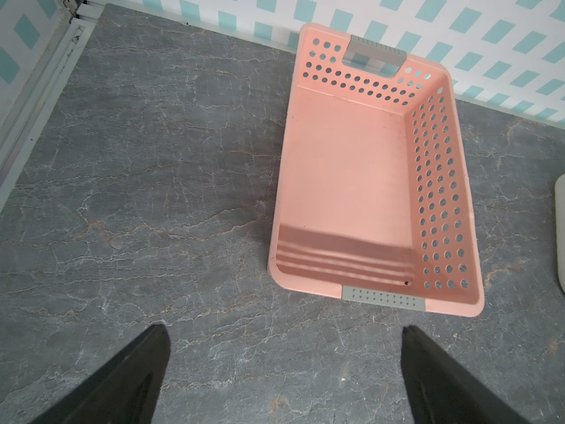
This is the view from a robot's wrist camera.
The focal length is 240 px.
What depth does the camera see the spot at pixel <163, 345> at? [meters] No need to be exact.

~0.10 meters

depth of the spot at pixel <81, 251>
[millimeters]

~247 millimeters

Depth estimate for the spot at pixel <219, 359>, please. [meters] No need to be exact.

~0.24 meters

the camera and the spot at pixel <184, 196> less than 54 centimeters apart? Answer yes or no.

Yes

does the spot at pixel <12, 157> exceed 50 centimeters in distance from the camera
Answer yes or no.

No

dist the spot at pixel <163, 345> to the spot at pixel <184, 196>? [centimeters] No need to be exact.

~21 centimeters

